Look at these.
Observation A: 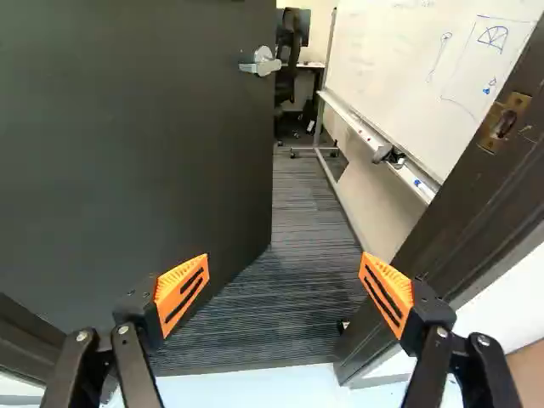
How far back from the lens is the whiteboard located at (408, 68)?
32.4 inches
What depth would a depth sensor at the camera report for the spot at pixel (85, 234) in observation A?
19.8 inches
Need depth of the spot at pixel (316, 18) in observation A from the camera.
101.1 inches
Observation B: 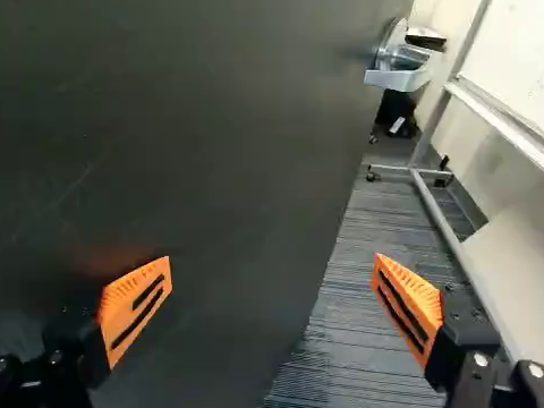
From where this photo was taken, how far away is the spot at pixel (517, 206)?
46.7 inches
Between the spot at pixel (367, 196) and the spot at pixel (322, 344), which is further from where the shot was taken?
The spot at pixel (367, 196)
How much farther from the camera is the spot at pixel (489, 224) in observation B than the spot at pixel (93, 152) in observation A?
34.0 inches
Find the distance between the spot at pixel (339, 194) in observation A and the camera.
65.9 inches
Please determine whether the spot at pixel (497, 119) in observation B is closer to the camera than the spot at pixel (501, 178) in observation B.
Yes
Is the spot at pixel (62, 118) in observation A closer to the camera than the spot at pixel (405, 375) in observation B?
Yes
